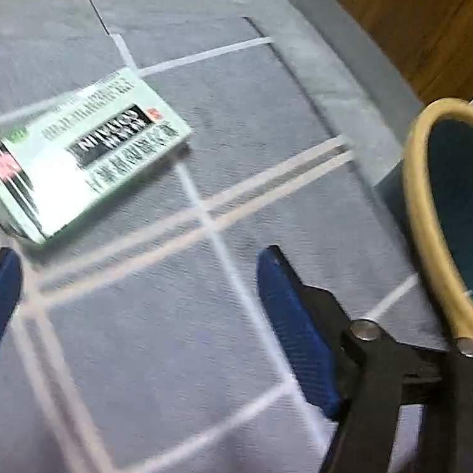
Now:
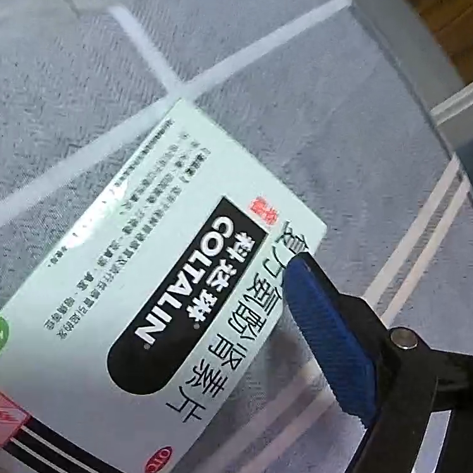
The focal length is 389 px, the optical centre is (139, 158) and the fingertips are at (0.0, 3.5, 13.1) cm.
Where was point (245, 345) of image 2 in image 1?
[130, 165]
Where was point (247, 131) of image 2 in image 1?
[166, 93]
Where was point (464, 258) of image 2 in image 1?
[337, 200]
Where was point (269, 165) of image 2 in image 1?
[175, 109]
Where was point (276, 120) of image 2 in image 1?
[187, 91]
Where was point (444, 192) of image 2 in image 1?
[321, 153]
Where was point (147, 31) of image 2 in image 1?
[127, 45]
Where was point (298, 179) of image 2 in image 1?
[191, 118]
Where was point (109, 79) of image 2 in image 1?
[102, 63]
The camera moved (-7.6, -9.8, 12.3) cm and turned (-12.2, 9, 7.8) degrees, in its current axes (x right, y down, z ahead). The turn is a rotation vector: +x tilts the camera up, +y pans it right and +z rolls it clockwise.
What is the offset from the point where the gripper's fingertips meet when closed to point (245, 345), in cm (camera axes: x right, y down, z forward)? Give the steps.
In image 1: (130, 165)
Lens distortion: too large to triangulate
Depth ~ 10.4 cm
Right of the camera ~ 3.2 cm
Down from the camera ~ 5.6 cm
Offset = (right, down, depth) - fingertips = (3.2, 5.6, 10.4) - (0.0, 3.5, 13.1) = (3.2, 2.1, -2.7) cm
Is that point where the fingertips would close? maybe
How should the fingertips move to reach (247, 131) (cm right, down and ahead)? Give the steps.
In image 1: (166, 93)
Lens distortion: small
Without the rotation = (166, 93) rotated by (12.2, -9, -7.8) degrees = (89, 4)
Disparity in x = 89 - 247 = -158 px
Pixels from centre = 89 - 139 = -50 px
Depth = (focal length * move right - pixels from centre * move ahead) / disparity = (389 * (-7.6) - (-50) * 12.3) / (-158) = (-2956.4 - (-615)) / (-158) = -2341.4 / (-158) = 14.8 cm
Right of the camera = (x - centre x) * depth / focal length = (247 - 139) * 14.8 / 389 = 4.1 cm
Down from the camera = (y - centre y) * depth / focal length = (131 - 158) * 14.8 / 389 = -1.0 cm
Offset = (right, down, depth) - fingertips = (4.1, -1.0, 14.8) - (0.0, 3.5, 13.1) = (4.1, -4.5, 1.7) cm
Is that point where the fingertips would close? no
